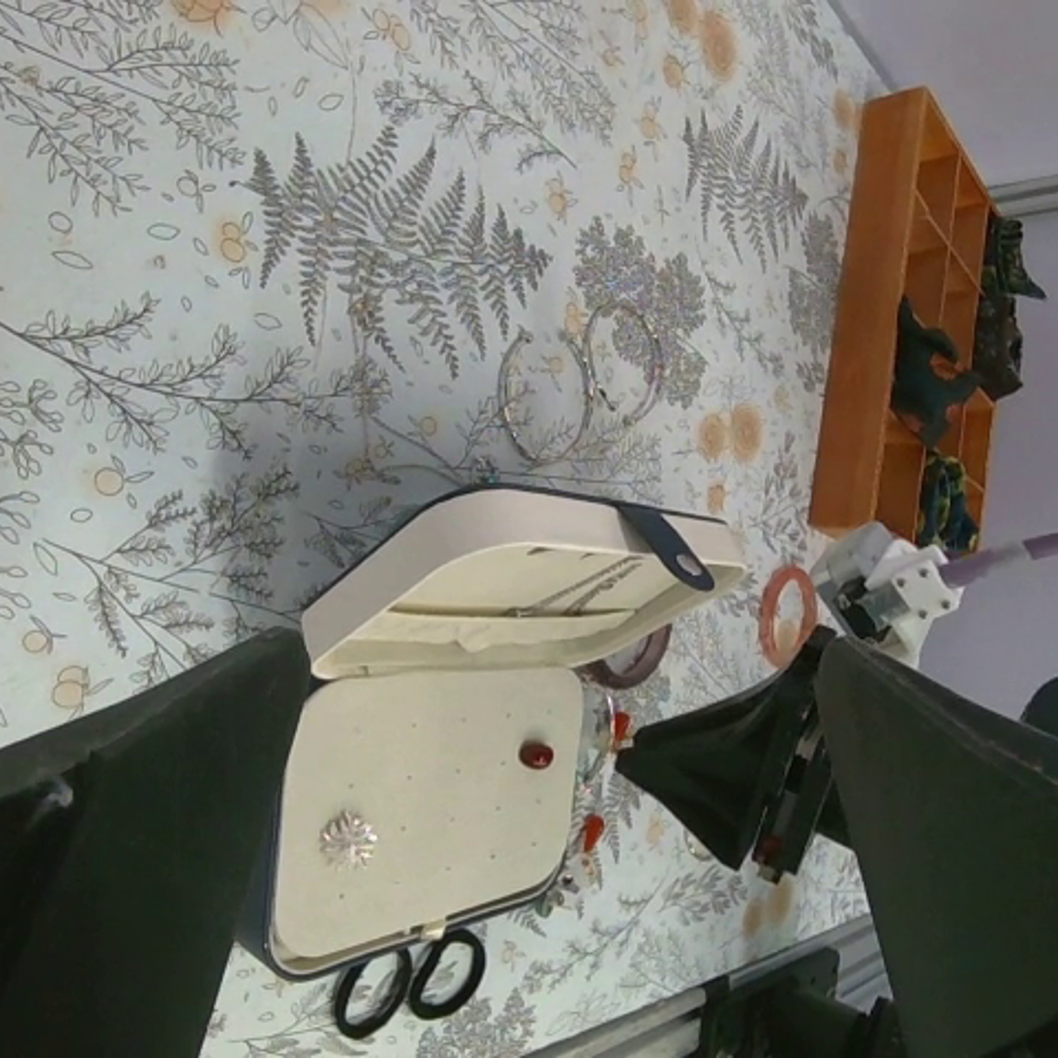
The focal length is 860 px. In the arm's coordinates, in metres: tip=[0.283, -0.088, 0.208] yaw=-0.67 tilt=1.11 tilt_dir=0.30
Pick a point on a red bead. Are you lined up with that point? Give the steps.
Red bead: pixel (534, 754)
Going straight down, the gripper lands at: (105, 580)
Gap right in the picture ≈ 0.162 m
Gap up in the picture ≈ -0.086 m
Picture right, in the arm's axes = (cos(yaw), sin(yaw)) = (cos(-0.67), sin(-0.67)) = (0.784, -0.621)
Picture up, in the arm's axes = (-sin(yaw), cos(yaw)) = (0.621, 0.784)
Move = gap right × picture right + gap up × picture up = 0.162 × (0.784, -0.621) + (-0.086) × (0.621, 0.784) = (0.074, -0.168) m
New position = tip + move = (0.283, -0.088) + (0.074, -0.168) = (0.357, -0.256) m
Distance to move = √(0.074² + (-0.168)²) = 0.184 m
Lined up (within 0.02 m)? 0.184 ≥ 0.02, so no
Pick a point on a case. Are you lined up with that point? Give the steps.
Case: pixel (446, 644)
Going straight down, the gripper lands at: (105, 580)
Gap right in the picture ≈ 0.116 m
Gap up in the picture ≈ -0.032 m
Picture right, in the arm's axes = (cos(yaw), sin(yaw)) = (cos(-0.67), sin(-0.67)) = (0.784, -0.621)
Picture up, in the arm's axes = (-sin(yaw), cos(yaw)) = (0.621, 0.784)
Move = gap right × picture right + gap up × picture up = 0.116 × (0.784, -0.621) + (-0.032) × (0.621, 0.784) = (0.071, -0.097) m
New position = tip + move = (0.283, -0.088) + (0.071, -0.097) = (0.354, -0.185) m
Distance to move = √(0.071² + (-0.097)²) = 0.120 m
Lined up (within 0.02 m)? 0.120 ≥ 0.02, so no
